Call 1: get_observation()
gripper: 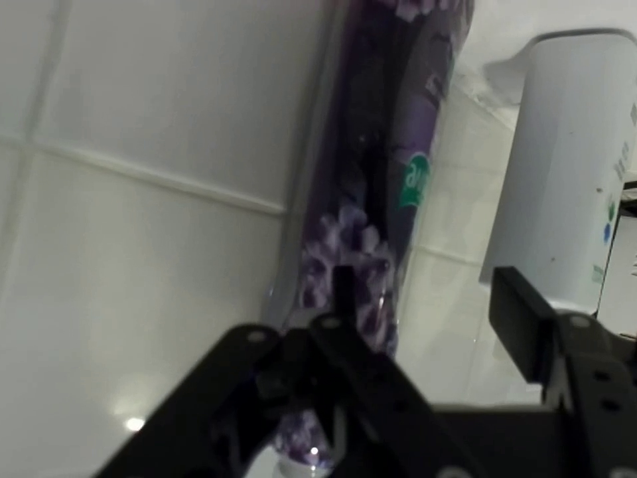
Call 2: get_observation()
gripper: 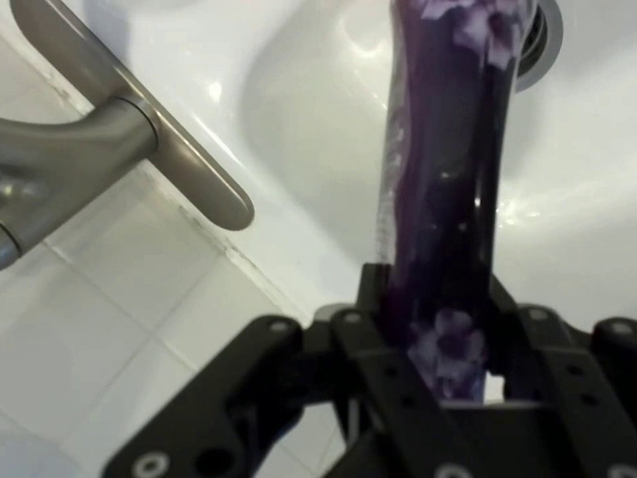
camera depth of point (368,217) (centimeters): 40
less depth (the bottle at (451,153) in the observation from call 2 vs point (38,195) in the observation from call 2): bottle at (451,153) in the observation from call 2
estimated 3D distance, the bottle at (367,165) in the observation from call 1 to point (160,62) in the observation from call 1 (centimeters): 9
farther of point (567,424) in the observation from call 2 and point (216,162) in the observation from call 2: point (216,162) in the observation from call 2
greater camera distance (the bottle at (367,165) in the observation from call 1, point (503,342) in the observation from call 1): bottle at (367,165) in the observation from call 1
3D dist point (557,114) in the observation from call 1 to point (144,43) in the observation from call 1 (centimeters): 18
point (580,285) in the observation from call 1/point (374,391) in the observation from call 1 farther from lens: point (580,285) in the observation from call 1
